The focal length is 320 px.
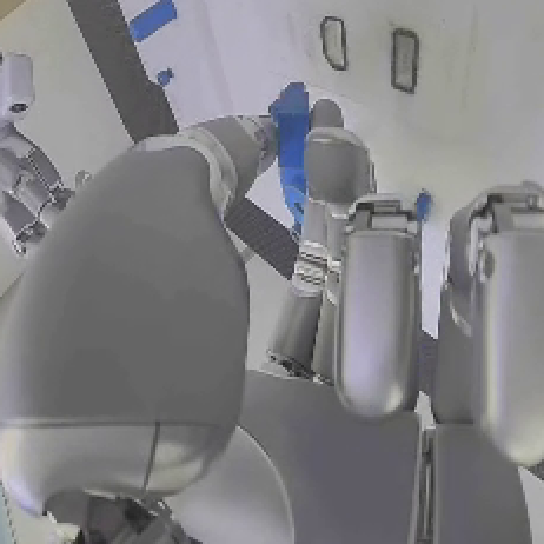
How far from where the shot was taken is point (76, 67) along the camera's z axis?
3.647 ft

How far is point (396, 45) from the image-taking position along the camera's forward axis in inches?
4.28

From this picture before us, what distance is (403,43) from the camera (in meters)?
0.11

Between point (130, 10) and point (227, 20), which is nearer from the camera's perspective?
point (227, 20)

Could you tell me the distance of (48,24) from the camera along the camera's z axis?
0.94 m

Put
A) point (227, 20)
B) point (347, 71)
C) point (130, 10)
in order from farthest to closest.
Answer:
point (130, 10)
point (227, 20)
point (347, 71)

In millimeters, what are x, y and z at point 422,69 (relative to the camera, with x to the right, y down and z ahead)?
(62, -62, 109)

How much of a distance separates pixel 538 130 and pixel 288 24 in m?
0.12

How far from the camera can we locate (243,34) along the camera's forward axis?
0.17 metres

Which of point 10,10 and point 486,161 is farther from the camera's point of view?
point 10,10

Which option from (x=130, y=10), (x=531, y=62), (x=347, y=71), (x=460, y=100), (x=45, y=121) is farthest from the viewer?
(x=45, y=121)

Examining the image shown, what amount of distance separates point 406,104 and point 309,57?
0.06m

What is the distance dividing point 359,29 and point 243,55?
9.8 cm

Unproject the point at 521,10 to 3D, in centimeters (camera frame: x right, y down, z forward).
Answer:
(8.4, -6.2, 7.0)

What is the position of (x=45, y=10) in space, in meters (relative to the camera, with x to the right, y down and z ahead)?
(-0.940, -0.820, 0.906)

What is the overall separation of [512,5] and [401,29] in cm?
4.4

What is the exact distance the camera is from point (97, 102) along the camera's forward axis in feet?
4.13

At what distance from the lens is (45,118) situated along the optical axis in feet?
3.66

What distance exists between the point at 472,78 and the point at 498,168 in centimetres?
3.5

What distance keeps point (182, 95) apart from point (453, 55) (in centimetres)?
25.3

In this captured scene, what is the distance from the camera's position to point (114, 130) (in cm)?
137.8

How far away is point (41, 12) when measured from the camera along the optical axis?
35.33 inches
